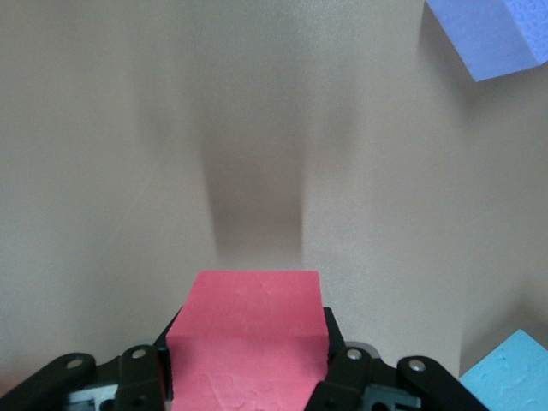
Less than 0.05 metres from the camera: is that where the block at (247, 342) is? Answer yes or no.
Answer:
no
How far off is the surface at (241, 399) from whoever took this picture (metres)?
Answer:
It's about 0.127 metres away.
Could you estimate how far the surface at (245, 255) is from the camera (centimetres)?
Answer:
It's about 24.9 centimetres away.
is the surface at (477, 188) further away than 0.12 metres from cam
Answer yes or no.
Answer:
yes
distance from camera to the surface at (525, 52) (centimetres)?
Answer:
Roughly 15.3 centimetres.
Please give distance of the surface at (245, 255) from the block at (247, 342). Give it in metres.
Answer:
Close to 0.128 metres.
